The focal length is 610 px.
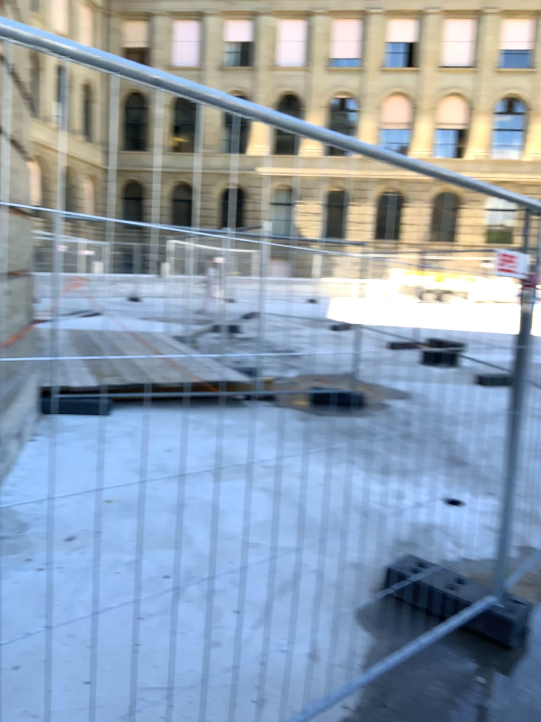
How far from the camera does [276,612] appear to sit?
9.42 ft

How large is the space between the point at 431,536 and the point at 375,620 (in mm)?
991

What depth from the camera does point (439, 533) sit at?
12.4ft

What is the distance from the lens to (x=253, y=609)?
2.88 m

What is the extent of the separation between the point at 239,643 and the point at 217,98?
222 centimetres

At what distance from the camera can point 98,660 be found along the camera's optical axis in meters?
2.46

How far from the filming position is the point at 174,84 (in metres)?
1.34

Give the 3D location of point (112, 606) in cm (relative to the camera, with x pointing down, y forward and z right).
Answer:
(115, 282, -74)

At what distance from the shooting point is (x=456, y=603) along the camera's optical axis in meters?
2.96

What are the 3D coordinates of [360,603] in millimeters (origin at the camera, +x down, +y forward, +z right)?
(1214, 3014, 442)

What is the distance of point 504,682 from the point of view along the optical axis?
2.51 meters

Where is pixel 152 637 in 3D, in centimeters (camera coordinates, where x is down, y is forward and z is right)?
(120, 262, -51)

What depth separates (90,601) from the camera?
2861 mm

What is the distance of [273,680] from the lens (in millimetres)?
2439
